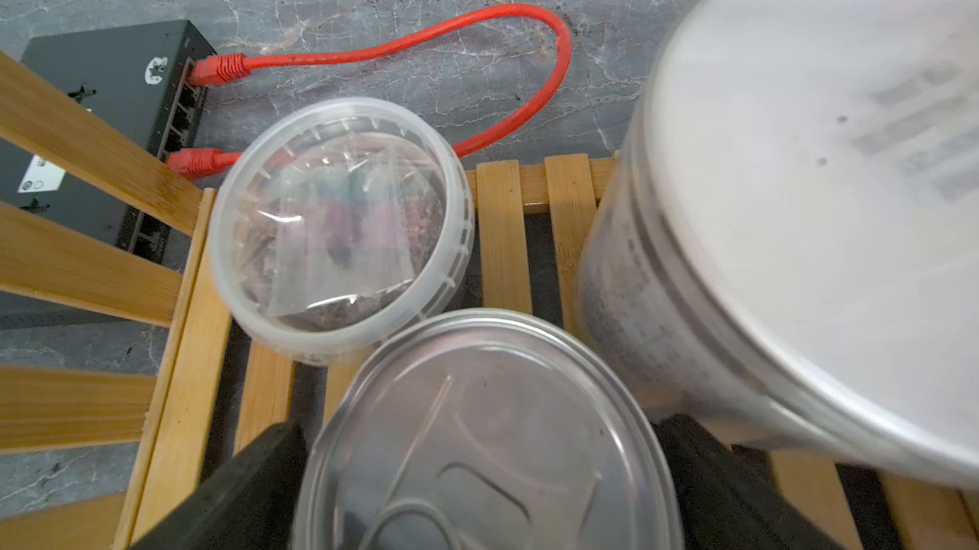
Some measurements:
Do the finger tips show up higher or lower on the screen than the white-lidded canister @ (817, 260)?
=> lower
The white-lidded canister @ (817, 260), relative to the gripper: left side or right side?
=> right
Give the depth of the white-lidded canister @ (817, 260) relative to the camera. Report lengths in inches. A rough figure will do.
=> 2
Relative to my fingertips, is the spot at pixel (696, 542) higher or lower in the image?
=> lower
